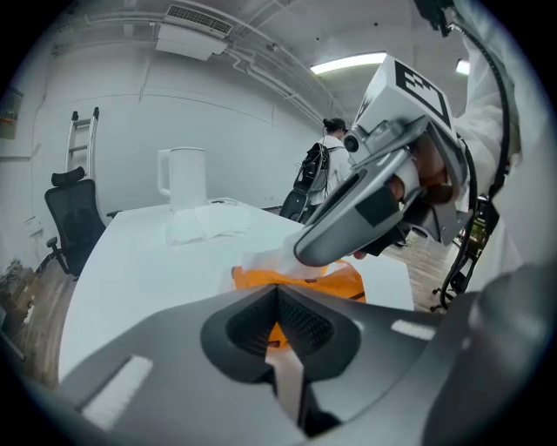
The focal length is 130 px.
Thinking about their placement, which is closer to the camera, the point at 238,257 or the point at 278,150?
the point at 238,257

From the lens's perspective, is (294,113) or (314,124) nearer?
(294,113)

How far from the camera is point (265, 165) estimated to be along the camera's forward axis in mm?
2652

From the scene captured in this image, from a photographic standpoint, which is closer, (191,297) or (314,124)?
(191,297)

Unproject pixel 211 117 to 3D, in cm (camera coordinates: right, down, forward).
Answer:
(-102.0, -166.2, 161.2)

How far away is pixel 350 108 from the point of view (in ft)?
9.600

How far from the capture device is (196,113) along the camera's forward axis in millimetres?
1445

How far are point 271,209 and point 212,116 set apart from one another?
2.288 meters

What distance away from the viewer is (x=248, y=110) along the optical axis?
1961 millimetres

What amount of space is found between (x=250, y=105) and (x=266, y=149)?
0.916m

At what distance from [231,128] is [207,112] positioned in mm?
484

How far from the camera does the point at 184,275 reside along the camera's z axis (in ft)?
0.582

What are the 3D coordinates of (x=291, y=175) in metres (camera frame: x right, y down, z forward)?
(0.390, -1.234, 3.299)

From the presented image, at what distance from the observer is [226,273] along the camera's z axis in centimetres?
20.0

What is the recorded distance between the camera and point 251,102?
1.922 meters

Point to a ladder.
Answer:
(83,144)

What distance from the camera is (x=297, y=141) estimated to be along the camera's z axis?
9.989 ft

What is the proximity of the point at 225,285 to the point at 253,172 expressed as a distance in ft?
8.611
